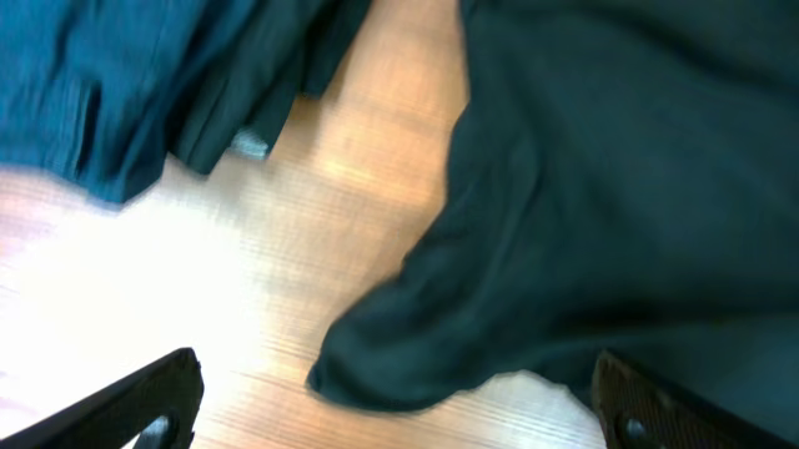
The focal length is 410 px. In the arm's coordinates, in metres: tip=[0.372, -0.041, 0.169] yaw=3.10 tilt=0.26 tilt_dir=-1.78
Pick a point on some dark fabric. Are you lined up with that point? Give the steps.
Dark fabric: at (279, 64)
Going straight down, the gripper lands at: (386, 221)
Error right in the picture ≈ -0.055 m
Error up in the picture ≈ 0.090 m
Picture right, in the arm's axes = (cos(yaw), sin(yaw)) = (cos(3.10), sin(3.10)) = (-0.999, 0.042)
Picture up, in the arm's axes = (-sin(yaw), cos(yaw)) = (-0.042, -0.999)
Move = error right × picture right + error up × picture up = -0.055 × (-0.999, 0.042) + 0.090 × (-0.042, -0.999) = (0.051, -0.092) m
New position = tip + move = (0.372, -0.041) + (0.051, -0.092) = (0.423, -0.133) m
Distance to move = √(0.051² + (-0.092)²) = 0.105 m
Lined up (within 0.02 m)? 0.105 ≥ 0.02, so no
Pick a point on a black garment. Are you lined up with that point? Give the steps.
Black garment: at (612, 237)
Going straight down, the gripper lands at: (386, 221)
Error right in the picture ≈ 0.156 m
Error up in the picture ≈ -0.010 m
Picture right, in the arm's axes = (cos(yaw), sin(yaw)) = (cos(3.10), sin(3.10)) = (-0.999, 0.042)
Picture up, in the arm's axes = (-sin(yaw), cos(yaw)) = (-0.042, -0.999)
Move = error right × picture right + error up × picture up = 0.156 × (-0.999, 0.042) + (-0.010) × (-0.042, -0.999) = (-0.155, 0.017) m
New position = tip + move = (0.372, -0.041) + (-0.155, 0.017) = (0.217, -0.024) m
Distance to move = √((-0.155)² + 0.017²) = 0.156 m
Lined up (within 0.02 m)? 0.156 ≥ 0.02, so no
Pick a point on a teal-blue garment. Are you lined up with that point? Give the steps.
Teal-blue garment: at (104, 57)
Going straight down, the gripper lands at: (386, 221)
Error right in the picture ≈ -0.113 m
Error up in the picture ≈ 0.083 m
Picture right, in the arm's axes = (cos(yaw), sin(yaw)) = (cos(3.10), sin(3.10)) = (-0.999, 0.042)
Picture up, in the arm's axes = (-sin(yaw), cos(yaw)) = (-0.042, -0.999)
Move = error right × picture right + error up × picture up = -0.113 × (-0.999, 0.042) + 0.083 × (-0.042, -0.999) = (0.109, -0.088) m
New position = tip + move = (0.372, -0.041) + (0.109, -0.088) = (0.481, -0.129) m
Distance to move = √(0.109² + (-0.088)²) = 0.140 m
Lined up (within 0.02 m)? 0.140 ≥ 0.02, so no
